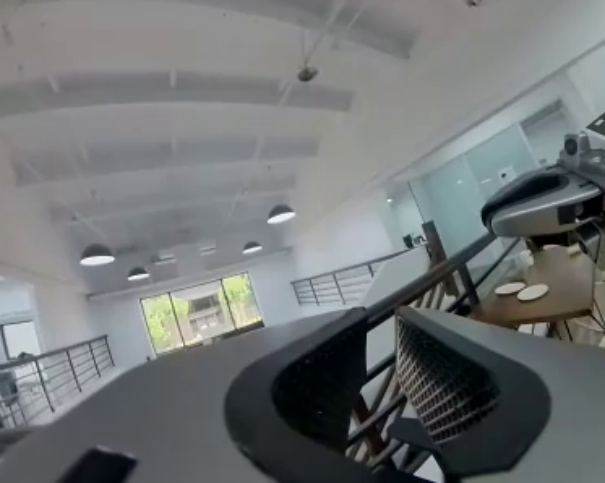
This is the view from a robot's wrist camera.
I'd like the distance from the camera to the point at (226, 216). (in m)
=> 6.75
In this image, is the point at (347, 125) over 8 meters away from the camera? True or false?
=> false
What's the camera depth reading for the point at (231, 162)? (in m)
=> 4.58
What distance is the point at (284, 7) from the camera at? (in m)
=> 1.86
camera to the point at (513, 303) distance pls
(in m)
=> 0.94
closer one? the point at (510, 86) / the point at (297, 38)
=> point at (510, 86)
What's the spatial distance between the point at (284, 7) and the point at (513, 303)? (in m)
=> 3.15
